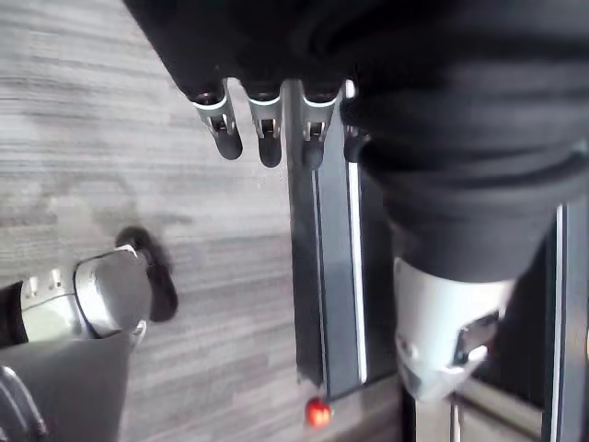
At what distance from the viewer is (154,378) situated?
57.0cm

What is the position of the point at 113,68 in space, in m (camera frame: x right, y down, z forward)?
(-0.361, -0.306, 0.535)

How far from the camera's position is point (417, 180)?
0.221 feet

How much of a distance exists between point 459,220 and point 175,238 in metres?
0.604

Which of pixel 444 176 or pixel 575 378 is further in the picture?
pixel 575 378

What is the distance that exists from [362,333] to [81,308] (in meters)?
0.527

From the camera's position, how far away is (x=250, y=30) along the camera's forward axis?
0.066 meters

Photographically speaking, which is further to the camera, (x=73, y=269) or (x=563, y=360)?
(x=563, y=360)

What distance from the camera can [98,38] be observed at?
521 mm

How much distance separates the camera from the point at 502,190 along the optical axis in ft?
0.201

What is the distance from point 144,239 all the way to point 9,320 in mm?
345

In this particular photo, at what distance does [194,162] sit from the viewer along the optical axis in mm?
606

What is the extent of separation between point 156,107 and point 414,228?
25.29 inches

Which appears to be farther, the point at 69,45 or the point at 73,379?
the point at 69,45

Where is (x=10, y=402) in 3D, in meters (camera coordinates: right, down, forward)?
(-0.157, 0.094, 0.146)

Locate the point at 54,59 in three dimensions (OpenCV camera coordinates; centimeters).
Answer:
(-44.0, -30.1, 49.2)

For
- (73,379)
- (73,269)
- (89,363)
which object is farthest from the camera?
(73,269)

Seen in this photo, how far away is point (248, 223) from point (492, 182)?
62.5 cm

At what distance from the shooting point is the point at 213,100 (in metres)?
0.114

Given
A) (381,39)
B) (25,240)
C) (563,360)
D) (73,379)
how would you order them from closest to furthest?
(381,39)
(73,379)
(563,360)
(25,240)

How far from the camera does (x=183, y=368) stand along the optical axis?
1.955ft

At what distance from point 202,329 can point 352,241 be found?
38.2cm

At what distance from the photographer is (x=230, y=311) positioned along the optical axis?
0.643 m
